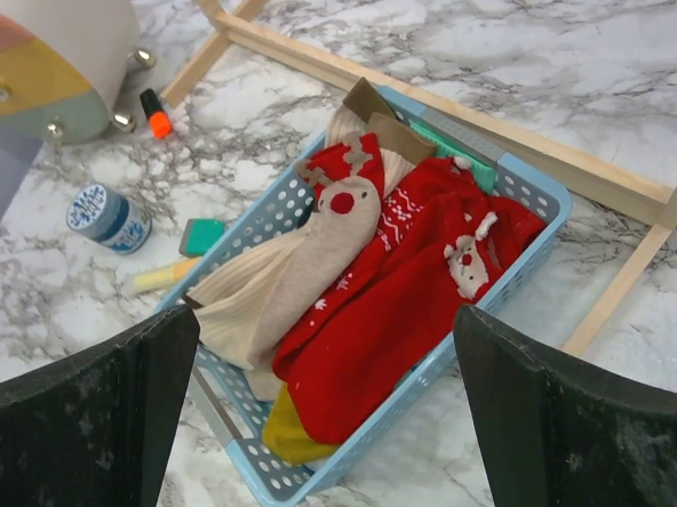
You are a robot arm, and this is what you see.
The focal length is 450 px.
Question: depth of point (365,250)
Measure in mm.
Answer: That's 359 millimeters.

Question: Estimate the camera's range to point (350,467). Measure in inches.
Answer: 13.7 inches.

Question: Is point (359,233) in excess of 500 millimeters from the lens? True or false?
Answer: false

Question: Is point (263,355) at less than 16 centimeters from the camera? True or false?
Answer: false

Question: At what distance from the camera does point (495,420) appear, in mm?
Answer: Looks like 109 millimeters.

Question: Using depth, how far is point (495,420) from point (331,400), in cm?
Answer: I'd say 23.9 centimeters.

